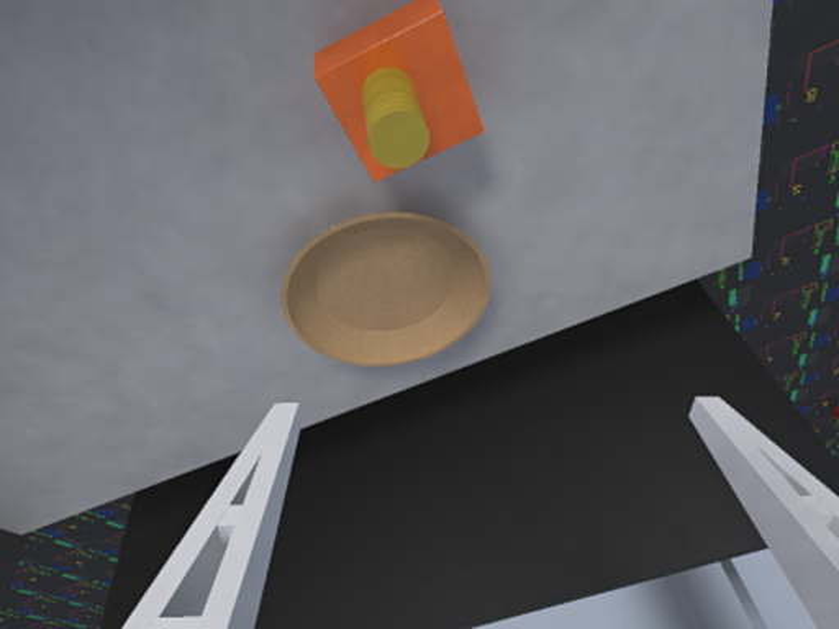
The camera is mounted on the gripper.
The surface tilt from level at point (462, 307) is 39°.
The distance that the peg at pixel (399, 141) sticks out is 6.1cm.
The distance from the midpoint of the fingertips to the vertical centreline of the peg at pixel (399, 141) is 5.3cm.
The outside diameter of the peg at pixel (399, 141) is 3.3cm.
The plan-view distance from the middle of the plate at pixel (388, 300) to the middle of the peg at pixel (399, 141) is 19.2cm.
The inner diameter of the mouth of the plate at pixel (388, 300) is 18.0cm.
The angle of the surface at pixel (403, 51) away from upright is 90°.
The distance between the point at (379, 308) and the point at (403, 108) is 25.9cm.
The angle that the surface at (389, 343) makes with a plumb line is 54°.
